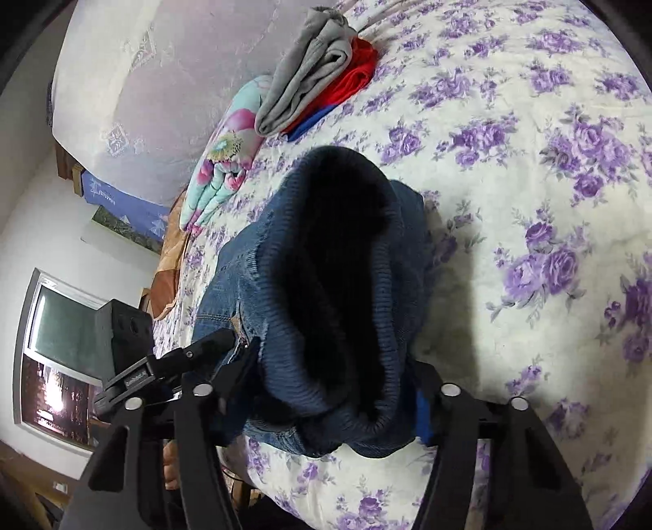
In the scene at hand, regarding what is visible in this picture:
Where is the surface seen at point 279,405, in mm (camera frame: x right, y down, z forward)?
(-19, 49, 86)

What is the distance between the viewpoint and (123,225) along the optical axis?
1.311 metres

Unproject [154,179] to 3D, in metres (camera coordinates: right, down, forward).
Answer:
(-0.825, -0.466, 0.915)

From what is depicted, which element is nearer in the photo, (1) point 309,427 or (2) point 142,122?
(1) point 309,427

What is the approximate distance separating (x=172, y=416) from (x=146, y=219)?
1.684m

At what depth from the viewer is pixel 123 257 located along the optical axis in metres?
1.345

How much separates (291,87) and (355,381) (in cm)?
40.9

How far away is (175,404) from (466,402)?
9.4cm

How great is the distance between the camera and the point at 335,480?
12.1 cm

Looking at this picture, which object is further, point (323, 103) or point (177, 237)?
point (177, 237)

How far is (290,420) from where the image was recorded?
88 mm

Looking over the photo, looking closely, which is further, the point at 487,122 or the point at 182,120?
the point at 182,120

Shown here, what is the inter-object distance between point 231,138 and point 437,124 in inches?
18.86

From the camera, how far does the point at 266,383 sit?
8.6cm

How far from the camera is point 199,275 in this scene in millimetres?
539

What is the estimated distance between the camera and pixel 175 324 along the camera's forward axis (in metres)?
0.575

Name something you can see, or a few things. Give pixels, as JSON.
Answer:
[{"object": "dark ribbed waistband", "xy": [338, 265]}]

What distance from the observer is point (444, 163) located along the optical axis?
14.6 centimetres
